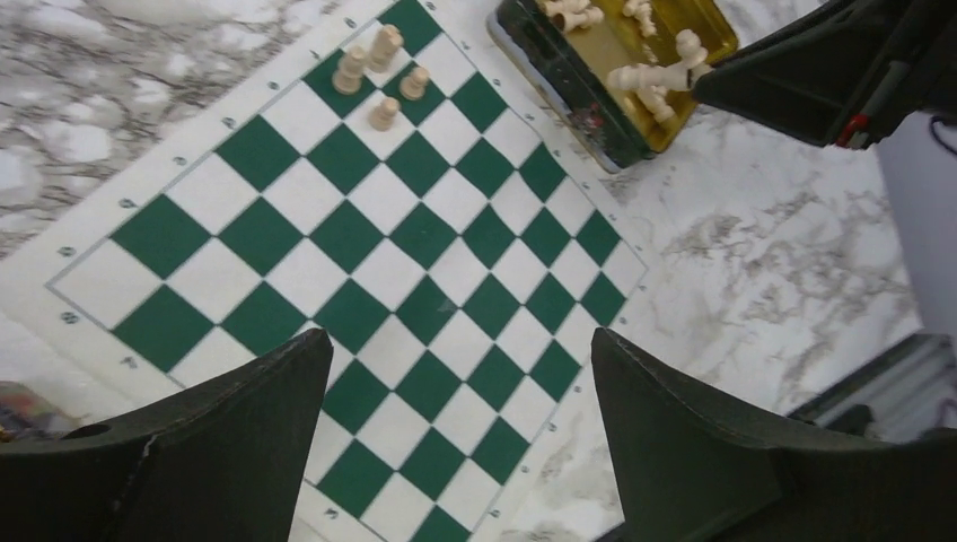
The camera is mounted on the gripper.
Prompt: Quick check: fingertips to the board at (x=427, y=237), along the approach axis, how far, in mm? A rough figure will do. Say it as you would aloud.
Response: One hundred sixty-two millimetres.

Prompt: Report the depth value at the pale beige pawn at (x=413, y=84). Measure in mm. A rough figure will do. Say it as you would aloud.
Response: Three hundred thirty-five millimetres.

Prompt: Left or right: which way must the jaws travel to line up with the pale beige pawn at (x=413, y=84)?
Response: Left.

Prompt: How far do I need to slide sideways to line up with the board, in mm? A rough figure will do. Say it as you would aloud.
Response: Left: thirty-one millimetres.

